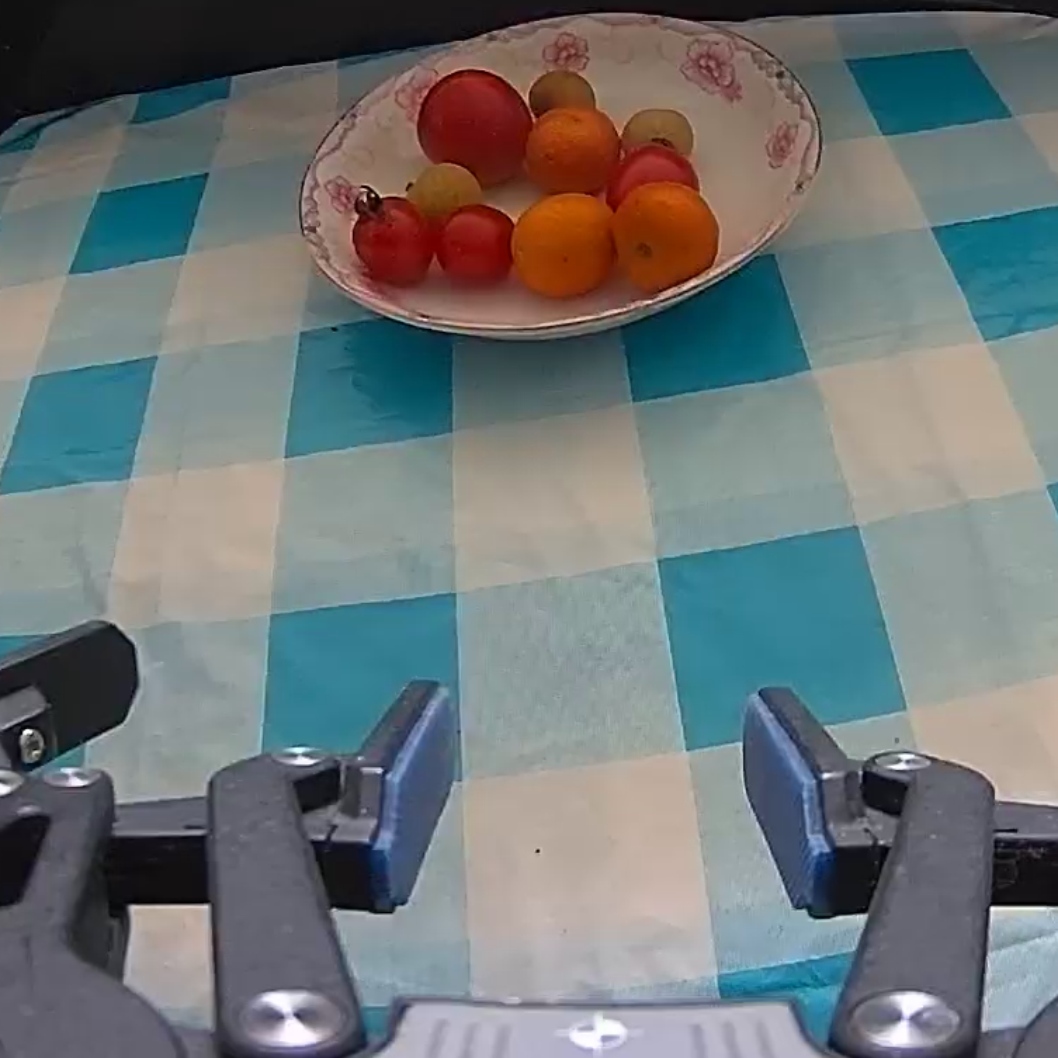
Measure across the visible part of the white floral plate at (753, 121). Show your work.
Real span ≈ 17.5 cm
Edges: (301, 221), (820, 135)
Apparent span = √((820 − 301)² + (221 − 135)²) = 526 px
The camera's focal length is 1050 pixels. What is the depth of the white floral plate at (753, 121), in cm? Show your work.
Depth = focal length × real span / apparent span = 1050 × 17.5 / 526 = 34.9 cm
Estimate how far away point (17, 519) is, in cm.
31.0
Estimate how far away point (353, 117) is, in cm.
37.1
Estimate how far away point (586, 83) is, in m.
0.375
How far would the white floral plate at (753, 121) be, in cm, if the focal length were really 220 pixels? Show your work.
Depth = focal length × real span / apparent span = 220 × 17.5 / 526 = 7.3 cm
